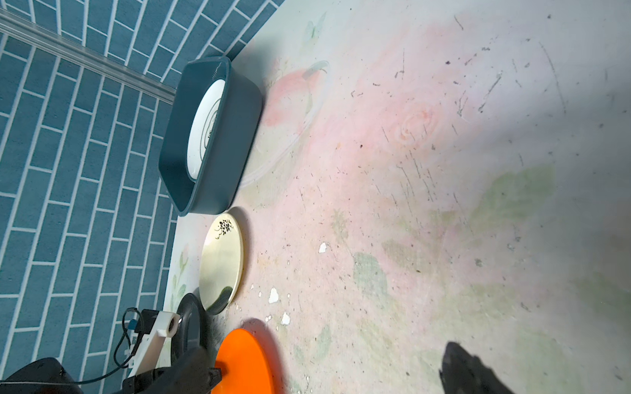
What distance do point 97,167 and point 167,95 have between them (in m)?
0.264

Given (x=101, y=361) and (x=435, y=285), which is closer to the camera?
(x=435, y=285)

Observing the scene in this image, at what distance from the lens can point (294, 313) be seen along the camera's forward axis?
28.4 cm

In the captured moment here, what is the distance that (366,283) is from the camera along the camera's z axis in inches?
8.82

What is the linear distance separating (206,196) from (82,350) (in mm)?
519

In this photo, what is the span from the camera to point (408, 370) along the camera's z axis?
182mm

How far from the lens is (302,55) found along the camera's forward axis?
0.384 m

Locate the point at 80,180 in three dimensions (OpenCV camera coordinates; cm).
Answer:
(-56.1, -3.4, 62.4)

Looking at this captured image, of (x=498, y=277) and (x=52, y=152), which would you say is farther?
(x=52, y=152)

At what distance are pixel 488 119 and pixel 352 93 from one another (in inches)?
5.68

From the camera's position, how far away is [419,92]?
0.226 meters

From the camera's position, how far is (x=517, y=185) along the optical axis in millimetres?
160

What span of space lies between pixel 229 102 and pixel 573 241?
39.2 centimetres

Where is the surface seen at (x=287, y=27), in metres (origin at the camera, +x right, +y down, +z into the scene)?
(-0.046, -0.260, 0.438)

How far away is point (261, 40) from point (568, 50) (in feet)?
1.551

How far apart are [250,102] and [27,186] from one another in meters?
0.554

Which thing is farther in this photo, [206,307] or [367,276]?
[206,307]

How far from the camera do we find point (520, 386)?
0.137 m

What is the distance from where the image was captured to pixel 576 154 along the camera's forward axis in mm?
143

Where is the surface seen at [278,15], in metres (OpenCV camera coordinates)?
(-0.065, -0.300, 0.472)

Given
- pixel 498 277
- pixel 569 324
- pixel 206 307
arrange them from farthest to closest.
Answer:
pixel 206 307, pixel 498 277, pixel 569 324

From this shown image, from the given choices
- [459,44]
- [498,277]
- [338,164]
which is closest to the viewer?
[498,277]

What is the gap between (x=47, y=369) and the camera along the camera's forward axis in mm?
270
